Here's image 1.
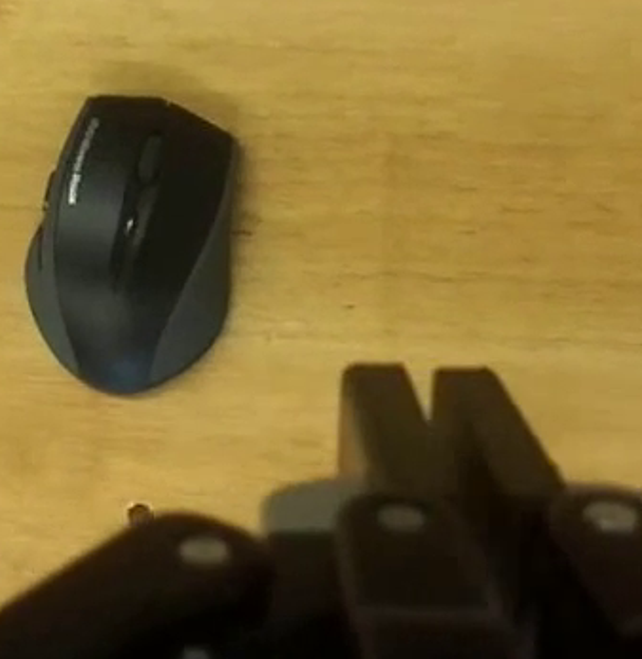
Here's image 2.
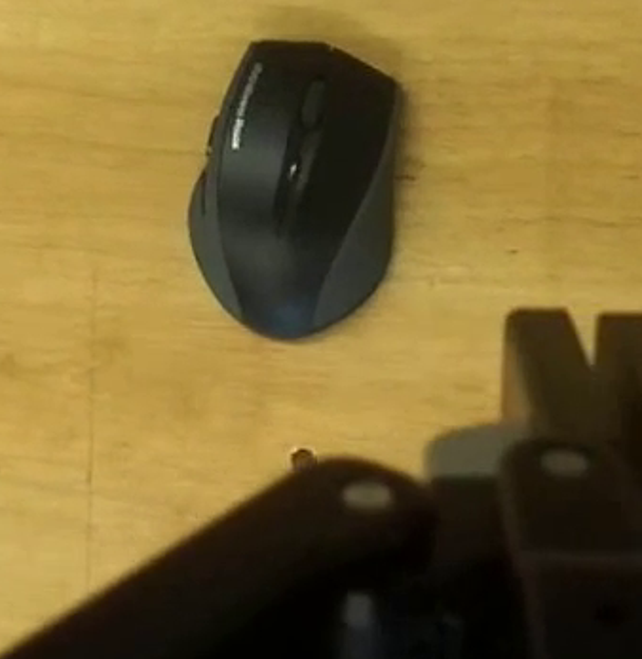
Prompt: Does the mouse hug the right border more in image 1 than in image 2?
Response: No

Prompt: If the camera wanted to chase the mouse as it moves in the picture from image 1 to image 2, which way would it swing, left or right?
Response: Right

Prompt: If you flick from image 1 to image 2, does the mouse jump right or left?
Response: Right

